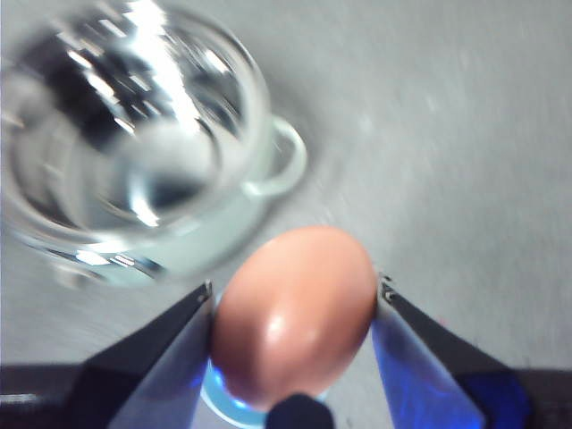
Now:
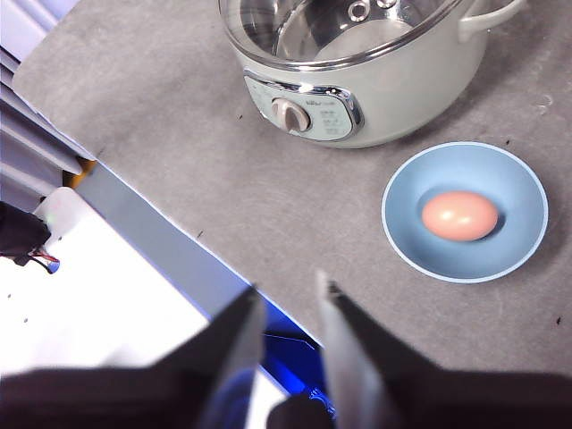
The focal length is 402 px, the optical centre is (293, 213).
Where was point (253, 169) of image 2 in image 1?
[46, 305]
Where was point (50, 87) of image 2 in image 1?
out of view
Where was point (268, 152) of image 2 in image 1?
[63, 281]
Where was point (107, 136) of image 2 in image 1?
out of view
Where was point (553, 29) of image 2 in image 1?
[330, 144]
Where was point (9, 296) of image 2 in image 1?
out of view
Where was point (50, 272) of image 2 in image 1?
out of view
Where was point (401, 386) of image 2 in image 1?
on the gripper
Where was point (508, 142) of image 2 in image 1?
hidden
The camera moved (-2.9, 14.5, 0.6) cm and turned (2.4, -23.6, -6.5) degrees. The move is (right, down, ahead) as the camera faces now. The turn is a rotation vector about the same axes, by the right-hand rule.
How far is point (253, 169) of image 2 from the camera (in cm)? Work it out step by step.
Same point in image 1: (46, 305)
Lens distortion: small
With the camera's turn undone = (46, 305) rotated by (-2.4, 23.6, 6.5) degrees = (227, 292)
Shift in y = 292 - 169 = 123 px
Pixels from centre = 292 - 213 = 79 px
Depth = (focal length * move down - pixels from centre * move ahead) / shift = (402 * 14.5 - 79 * 0.6) / 123 = (5829 - 47.4) / 123 = 5781.6 / 123 = 47.0 cm
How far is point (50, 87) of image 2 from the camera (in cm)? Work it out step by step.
Same point in image 1: out of view, so can't triangulate
Estimated depth ~ 65.8 cm
